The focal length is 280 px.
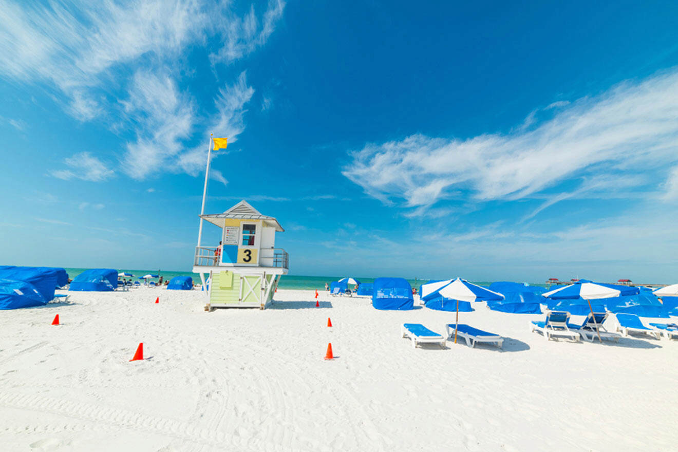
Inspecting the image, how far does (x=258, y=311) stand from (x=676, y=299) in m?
28.7

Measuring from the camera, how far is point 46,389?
532cm

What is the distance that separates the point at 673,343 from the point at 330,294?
2491cm

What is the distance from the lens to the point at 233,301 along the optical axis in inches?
653

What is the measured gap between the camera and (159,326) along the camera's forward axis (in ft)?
37.7

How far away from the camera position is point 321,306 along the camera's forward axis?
20281 millimetres

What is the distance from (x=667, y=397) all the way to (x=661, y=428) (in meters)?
2.08

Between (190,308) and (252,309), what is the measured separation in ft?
12.9

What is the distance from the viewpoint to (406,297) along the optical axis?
2052cm

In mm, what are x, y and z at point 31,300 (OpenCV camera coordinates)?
(-17617, 4276, 15812)

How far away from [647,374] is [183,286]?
3613 cm

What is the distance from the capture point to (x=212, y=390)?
5.65 meters

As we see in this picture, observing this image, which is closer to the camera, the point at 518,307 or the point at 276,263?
the point at 276,263

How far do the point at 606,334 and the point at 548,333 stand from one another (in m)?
2.12

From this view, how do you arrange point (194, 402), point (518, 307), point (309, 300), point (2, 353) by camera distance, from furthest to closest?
point (309, 300), point (518, 307), point (2, 353), point (194, 402)

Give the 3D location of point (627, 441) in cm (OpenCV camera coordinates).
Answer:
(442, 329, 423)

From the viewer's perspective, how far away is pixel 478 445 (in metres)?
4.09

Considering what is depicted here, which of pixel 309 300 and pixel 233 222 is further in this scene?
pixel 309 300

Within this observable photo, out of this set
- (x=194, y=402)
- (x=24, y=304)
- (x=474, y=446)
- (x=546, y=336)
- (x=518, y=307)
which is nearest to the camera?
(x=474, y=446)

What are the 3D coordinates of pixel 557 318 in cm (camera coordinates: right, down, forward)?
(897, 381, 1137)

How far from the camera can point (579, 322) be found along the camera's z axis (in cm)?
1661

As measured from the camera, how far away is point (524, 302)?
20.2m
